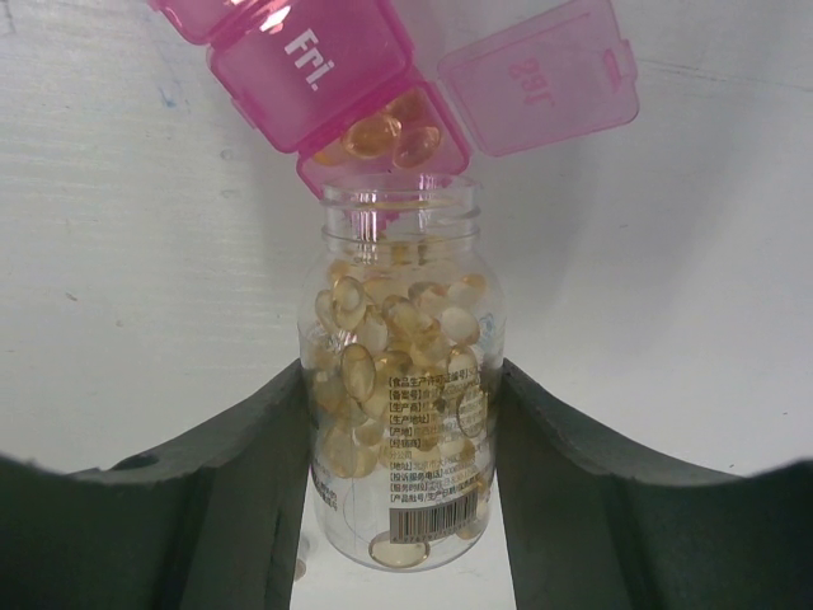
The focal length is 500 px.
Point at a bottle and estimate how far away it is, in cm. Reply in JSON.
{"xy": [402, 311], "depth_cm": 10.6}
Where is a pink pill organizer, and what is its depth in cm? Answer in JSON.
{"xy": [306, 69], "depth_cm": 10.7}
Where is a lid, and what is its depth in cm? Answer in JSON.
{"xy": [551, 79], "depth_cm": 10.3}
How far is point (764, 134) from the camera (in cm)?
15.4
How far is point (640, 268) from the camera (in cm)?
18.3
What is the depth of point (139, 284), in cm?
16.3
